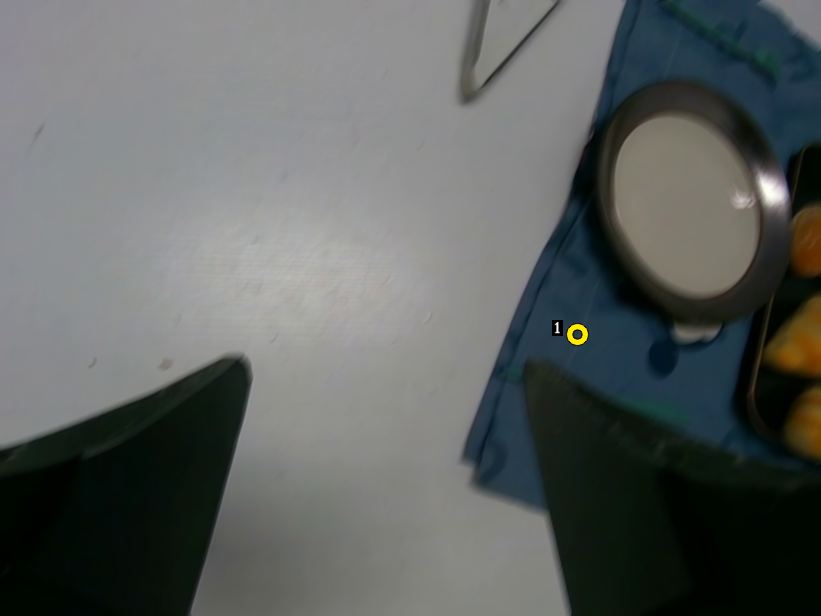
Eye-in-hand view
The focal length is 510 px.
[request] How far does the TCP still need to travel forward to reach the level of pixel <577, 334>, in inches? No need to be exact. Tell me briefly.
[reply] 7in or so.
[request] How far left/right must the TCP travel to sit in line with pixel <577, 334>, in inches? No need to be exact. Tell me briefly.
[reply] For pixel <577, 334>: 6in right.
